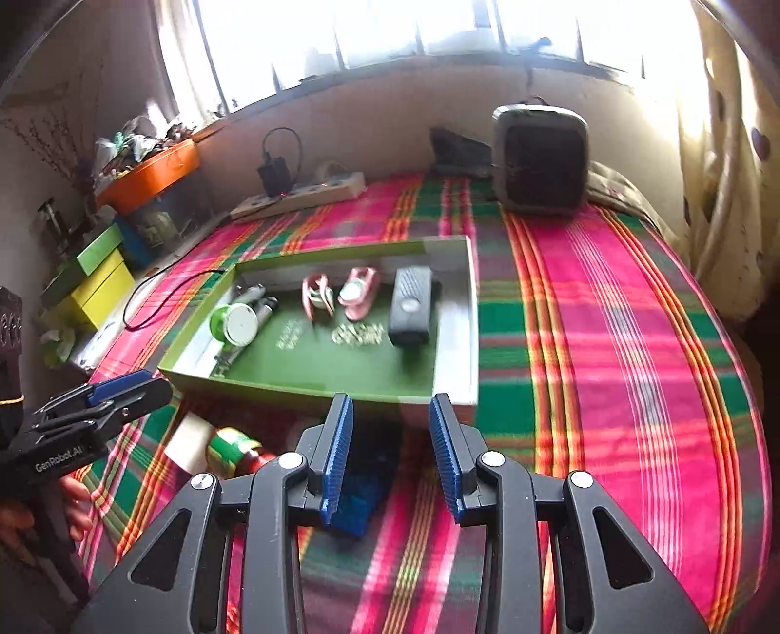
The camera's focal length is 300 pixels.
Is the claim 'the black textured remote seen at (x=410, y=309) is nearer the camera than the power strip seen at (x=337, y=190)' true?
(A) yes (B) no

(A)

Which of the power strip seen at (x=337, y=190) or the black textured remote seen at (x=410, y=309) sits with a smaller gap to the image's upper border?
(A) the power strip (B) the black textured remote

(A)

